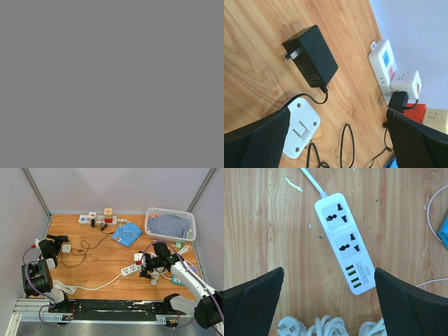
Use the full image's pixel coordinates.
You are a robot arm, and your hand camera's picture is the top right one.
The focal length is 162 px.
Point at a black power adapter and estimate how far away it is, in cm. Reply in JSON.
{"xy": [311, 56], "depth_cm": 20.1}
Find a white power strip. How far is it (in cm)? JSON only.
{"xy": [384, 67], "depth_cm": 38.2}
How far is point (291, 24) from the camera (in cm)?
21.4
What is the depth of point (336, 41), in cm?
29.1
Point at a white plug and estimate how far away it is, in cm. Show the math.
Pixel: (302, 126)
Opposite edges: (299, 155), (305, 99)
Span in pixels = √((305 - 299)² + (155 - 99)²) = 56 px
Real span ≈ 7.0 cm
Distance = focal length · real span / span in pixels = 162 · 7.0 / 56 = 20.2 cm
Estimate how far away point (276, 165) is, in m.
0.121
